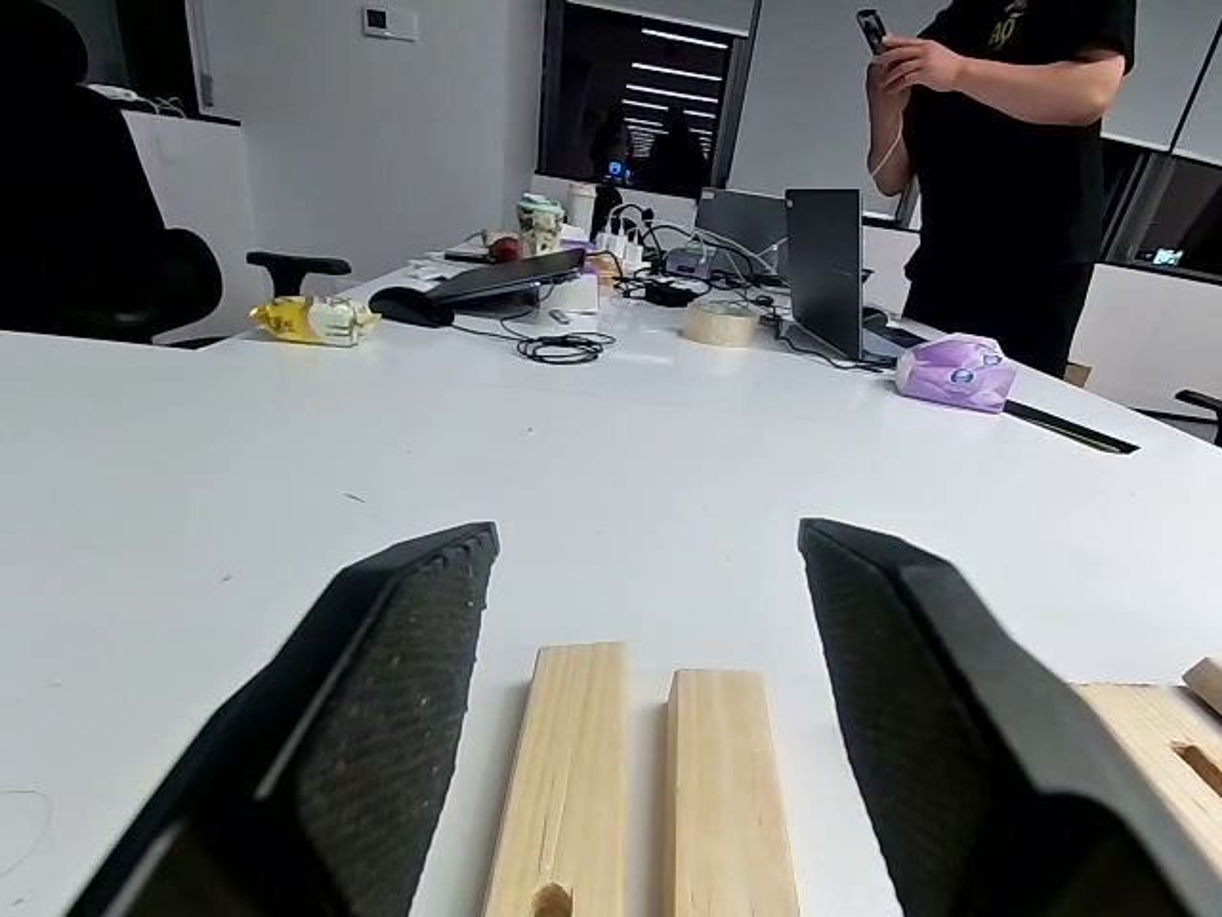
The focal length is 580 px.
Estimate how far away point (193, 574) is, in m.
0.256
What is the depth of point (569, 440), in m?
0.454
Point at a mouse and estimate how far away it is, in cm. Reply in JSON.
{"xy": [409, 306], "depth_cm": 70.7}
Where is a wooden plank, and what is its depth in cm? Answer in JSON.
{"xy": [558, 864], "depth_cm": 15.2}
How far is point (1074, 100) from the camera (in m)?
0.958
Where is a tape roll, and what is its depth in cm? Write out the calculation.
Location: (715, 323)
Edge pixels: (684, 322), (754, 327)
Size in the image = √((754 − 684)² + (327 − 322)²) = 70 px
Real size ≈ 10.4 cm
Depth = focal length × real size ÷ size in the image = 580 × 10.4 ÷ 70 = 86.2 cm
